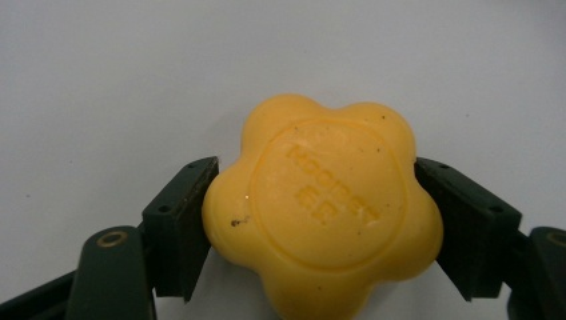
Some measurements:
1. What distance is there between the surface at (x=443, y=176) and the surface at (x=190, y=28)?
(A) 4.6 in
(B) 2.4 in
(A)
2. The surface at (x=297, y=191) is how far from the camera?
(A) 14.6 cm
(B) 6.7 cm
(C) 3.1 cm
(B)
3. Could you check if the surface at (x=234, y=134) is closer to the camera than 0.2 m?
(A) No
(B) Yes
(B)
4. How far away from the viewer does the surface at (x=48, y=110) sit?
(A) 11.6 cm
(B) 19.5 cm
(A)
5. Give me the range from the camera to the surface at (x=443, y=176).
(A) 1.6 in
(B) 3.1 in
(B)
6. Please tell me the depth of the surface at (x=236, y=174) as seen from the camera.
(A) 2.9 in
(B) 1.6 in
(A)
